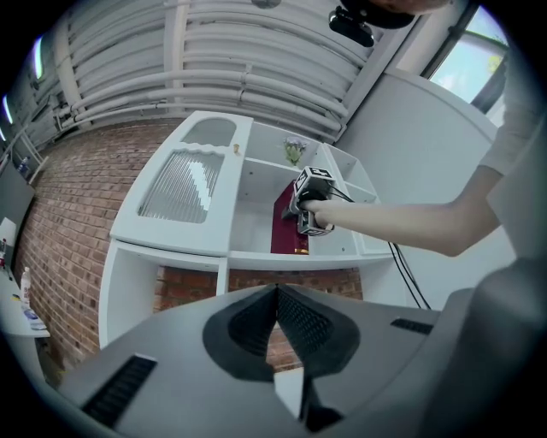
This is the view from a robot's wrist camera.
1. I need to know which of pixel (x=314, y=257) and the book seen at (x=286, y=230) is farther from the camera.
the book seen at (x=286, y=230)
2. I need to know which of pixel (x=250, y=145) and pixel (x=222, y=202) is farther from the camera.
pixel (x=250, y=145)
3. I need to know which of pixel (x=173, y=143) and pixel (x=367, y=172) is farther from the camera.
pixel (x=367, y=172)
4. I need to know which of pixel (x=208, y=129) and pixel (x=257, y=119) is farther from the camera.
pixel (x=257, y=119)
5. The book seen at (x=286, y=230) from pixel (x=367, y=172), distance? Give it in millimeters. Roughly is fine.
1087 millimeters
6. How far is pixel (x=173, y=143) to pixel (x=257, y=119)? Give it in millimeters. Roughly is fine.
1048 millimeters
